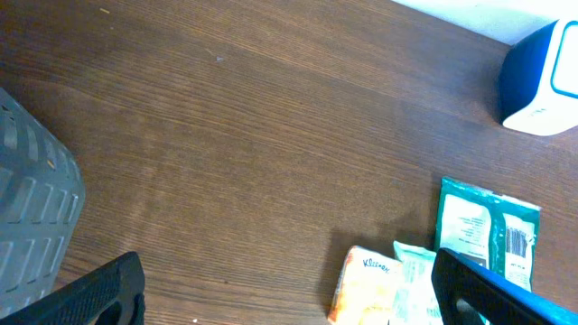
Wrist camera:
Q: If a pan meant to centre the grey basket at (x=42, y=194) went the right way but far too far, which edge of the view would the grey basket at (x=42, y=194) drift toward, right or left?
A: right
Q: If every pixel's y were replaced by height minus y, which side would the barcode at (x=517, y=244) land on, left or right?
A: right
